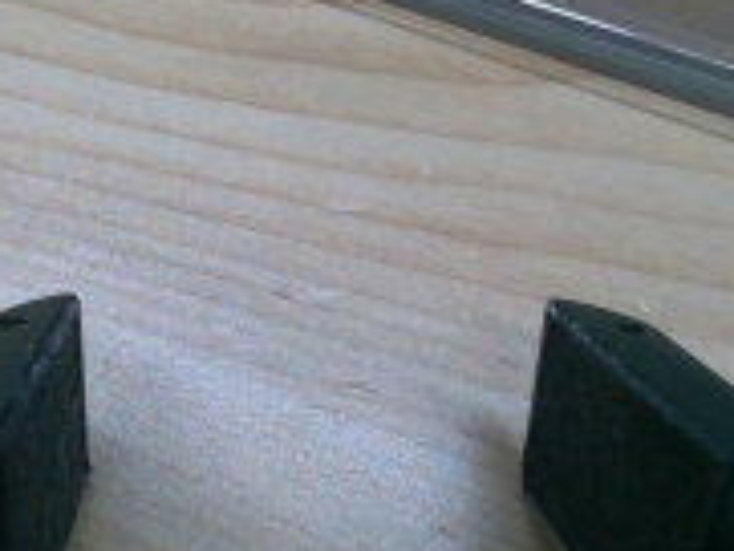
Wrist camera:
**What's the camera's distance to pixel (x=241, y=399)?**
0.11 m

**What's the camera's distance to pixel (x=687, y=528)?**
0.07 m

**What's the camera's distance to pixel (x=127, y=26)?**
0.14 m

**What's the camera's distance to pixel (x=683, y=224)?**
0.13 m

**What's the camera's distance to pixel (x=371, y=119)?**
0.14 m

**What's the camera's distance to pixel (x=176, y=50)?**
0.14 m

